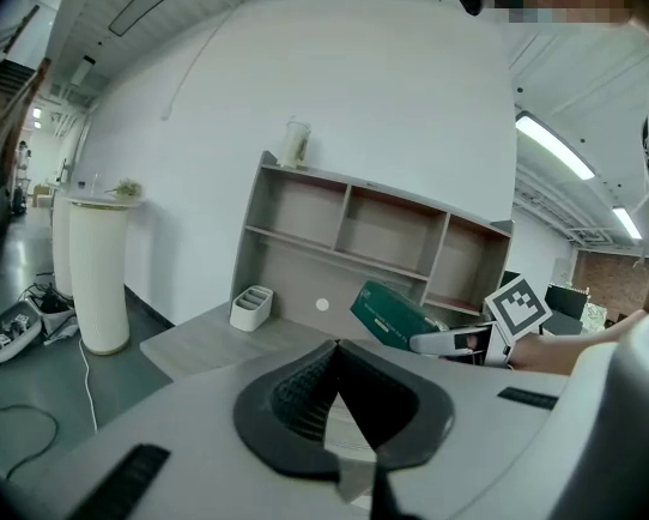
**Question:** Report the depth value at the pack near (392, 314). I need it in cm. Roughly is fine.
**Answer:** 28

**Question:** Report the depth value at the point at (326, 110). I need it in cm. Roughly is fine.
**Answer:** 62

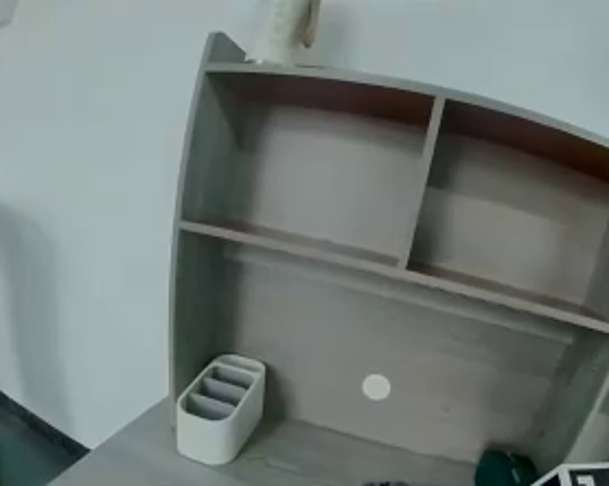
**Question:** Report the depth value at the point at (202, 49). I need it in cm. Roughly is fine.
**Answer:** 61

**Question:** Report the depth value at the pack near (504, 473). I need it in cm. Roughly is fine.
**Answer:** 37

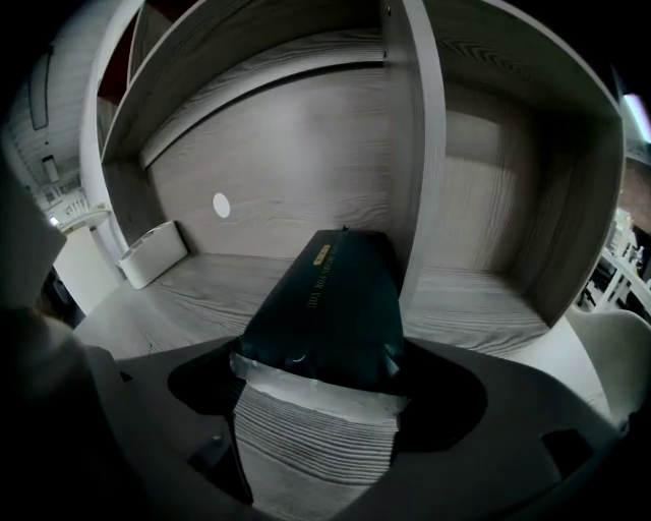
**Question:** Report the depth value at the point at (211, 165). I need it in cm. Roughly is fine.
**Answer:** 22

**Question:** Report the depth value at the point at (210, 245). I need it in cm. Roughly is fine.
**Answer:** 33

